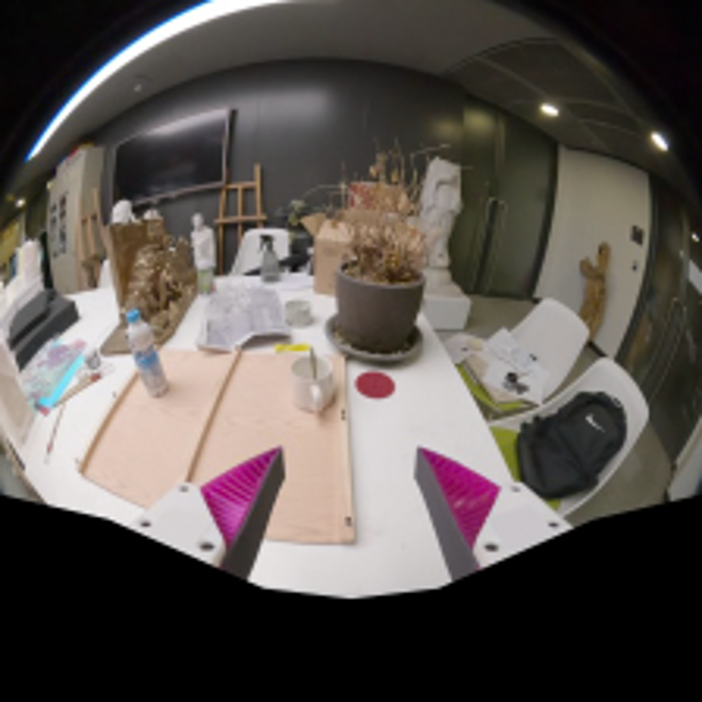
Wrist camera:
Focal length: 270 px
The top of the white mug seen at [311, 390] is 0.08 meters above the table.
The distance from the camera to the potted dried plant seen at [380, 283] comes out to 0.59 meters.
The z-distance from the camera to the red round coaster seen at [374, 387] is 0.62 meters.
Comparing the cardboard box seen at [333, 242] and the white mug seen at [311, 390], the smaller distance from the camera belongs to the white mug.
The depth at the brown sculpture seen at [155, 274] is 0.72 meters.
